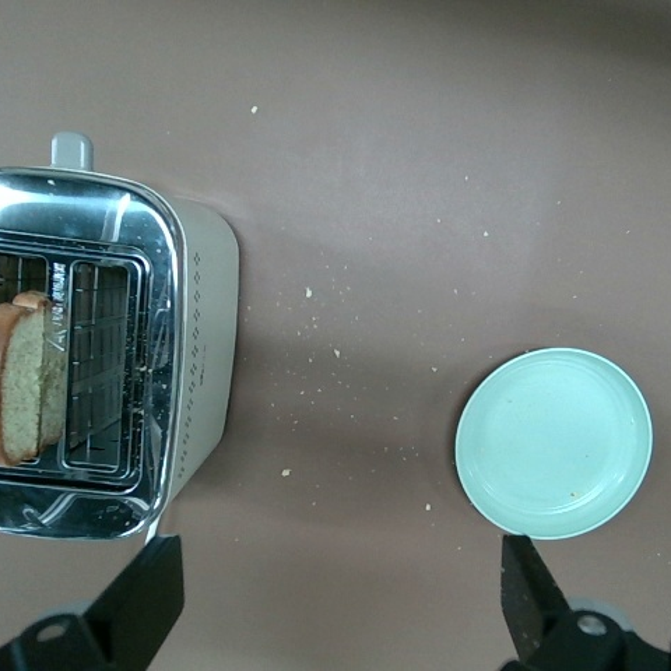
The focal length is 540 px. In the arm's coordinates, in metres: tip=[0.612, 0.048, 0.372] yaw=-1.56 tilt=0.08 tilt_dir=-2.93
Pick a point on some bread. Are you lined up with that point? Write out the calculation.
Bread: at (14, 404)
Going straight down, the gripper lands at: (361, 341)
Error right in the picture ≈ -0.203 m
Error up in the picture ≈ 0.002 m
Picture right, in the arm's axes = (cos(yaw), sin(yaw)) = (cos(-1.56), sin(-1.56)) = (0.011, -1.000)
Picture up, in the arm's axes = (-sin(yaw), cos(yaw)) = (1.000, 0.011)
Move = error right × picture right + error up × picture up = -0.203 × (0.011, -1.000) + 0.002 × (1.000, 0.011) = (0.000, 0.203) m
Target = tip + move = (0.612, 0.048) + (0.000, 0.203) = (0.612, 0.251) m
Length of the move = √(0.000² + 0.203²) = 0.203 m
Lined up (within 0.02 m)? 0.203 ≥ 0.02, so no
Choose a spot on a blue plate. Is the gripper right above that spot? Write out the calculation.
Blue plate: at (555, 429)
Going straight down, the gripper lands at: (361, 341)
Error right in the picture ≈ 0.196 m
Error up in the picture ≈ -0.094 m
Picture right, in the arm's axes = (cos(yaw), sin(yaw)) = (cos(-1.56), sin(-1.56)) = (0.011, -1.000)
Picture up, in the arm's axes = (-sin(yaw), cos(yaw)) = (1.000, 0.011)
Move = error right × picture right + error up × picture up = 0.196 × (0.011, -1.000) + (-0.094) × (1.000, 0.011) = (-0.092, -0.197) m
Target = tip + move = (0.612, 0.048) + (-0.092, -0.197) = (0.520, -0.149) m
Length of the move = √((-0.092)² + (-0.197)²) = 0.217 m
Lined up (within 0.02 m)? 0.217 ≥ 0.02, so no
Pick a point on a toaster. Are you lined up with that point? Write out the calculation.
Toaster: at (136, 266)
Going straight down, the gripper lands at: (361, 341)
Error right in the picture ≈ -0.139 m
Error up in the picture ≈ 0.082 m
Picture right, in the arm's axes = (cos(yaw), sin(yaw)) = (cos(-1.56), sin(-1.56)) = (0.011, -1.000)
Picture up, in the arm's axes = (-sin(yaw), cos(yaw)) = (1.000, 0.011)
Move = error right × picture right + error up × picture up = -0.139 × (0.011, -1.000) + 0.082 × (1.000, 0.011) = (0.080, 0.140) m
Target = tip + move = (0.612, 0.048) + (0.080, 0.140) = (0.692, 0.188) m
Length of the move = √(0.080² + 0.140²) = 0.161 m
Lined up (within 0.02 m)? 0.161 ≥ 0.02, so no
